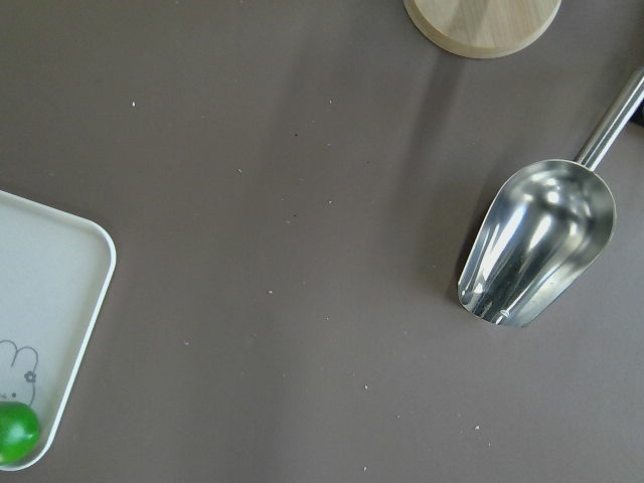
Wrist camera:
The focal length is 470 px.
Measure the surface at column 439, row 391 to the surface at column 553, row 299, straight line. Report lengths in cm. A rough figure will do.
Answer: 13 centimetres
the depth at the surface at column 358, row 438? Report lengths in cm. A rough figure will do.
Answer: 40 centimetres
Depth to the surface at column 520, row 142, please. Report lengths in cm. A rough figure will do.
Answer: 42 centimetres
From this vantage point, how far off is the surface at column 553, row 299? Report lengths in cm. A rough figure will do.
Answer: 39 centimetres
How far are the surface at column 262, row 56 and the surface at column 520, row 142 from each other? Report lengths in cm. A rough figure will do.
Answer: 25 centimetres
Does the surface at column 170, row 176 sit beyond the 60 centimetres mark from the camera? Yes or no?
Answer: no
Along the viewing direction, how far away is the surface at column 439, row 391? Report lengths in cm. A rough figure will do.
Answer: 41 centimetres
